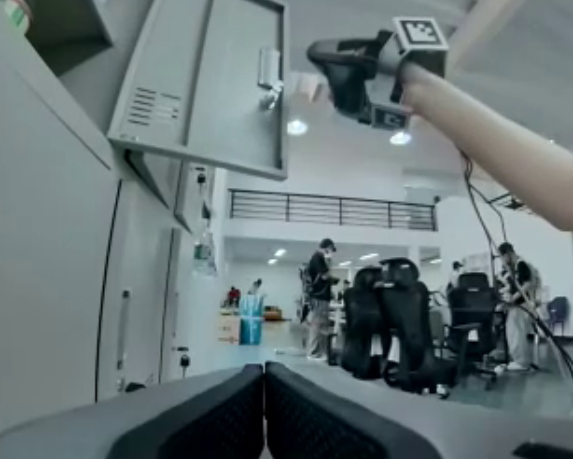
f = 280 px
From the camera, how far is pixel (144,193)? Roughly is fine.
43 centimeters
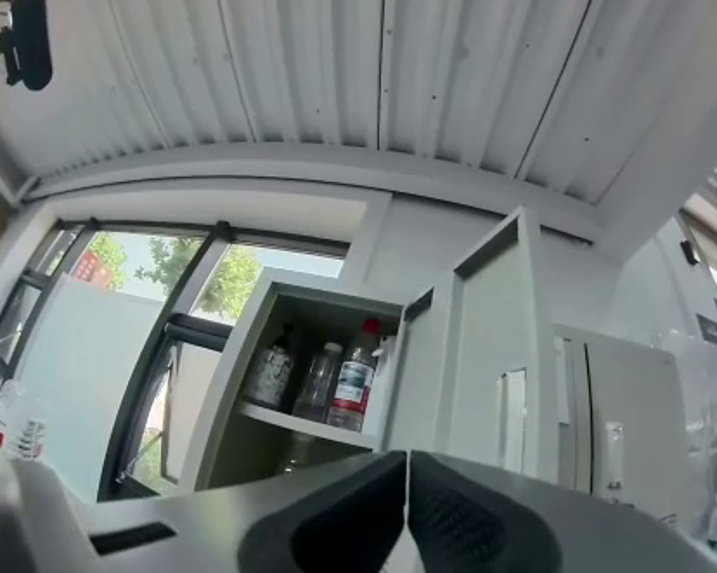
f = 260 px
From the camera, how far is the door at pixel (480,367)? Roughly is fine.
20 centimeters
